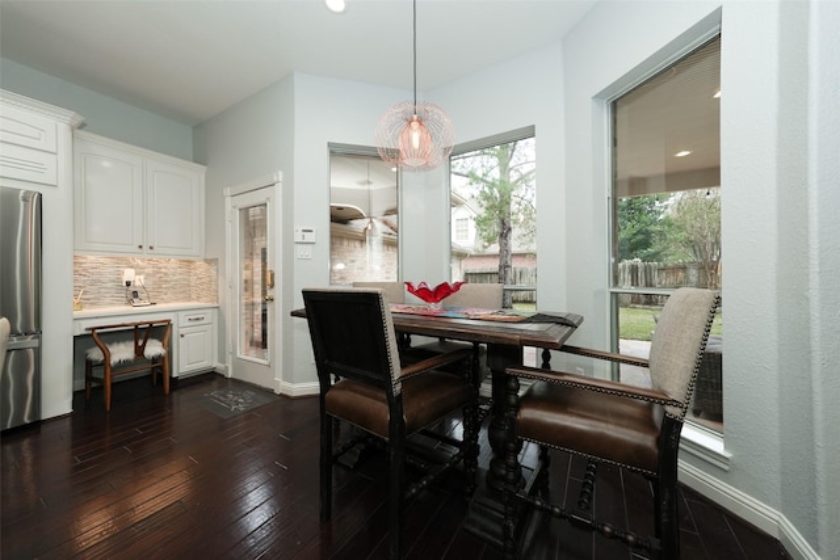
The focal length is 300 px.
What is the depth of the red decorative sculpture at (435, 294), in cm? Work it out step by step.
Edges: (404, 283), (465, 283)
True size ~ 40.3 cm
Apparent size = 465 - 404 = 61 px
Depth = focal length * true size / apparent size = 300 * 40.3 / 61 = 198.2 cm
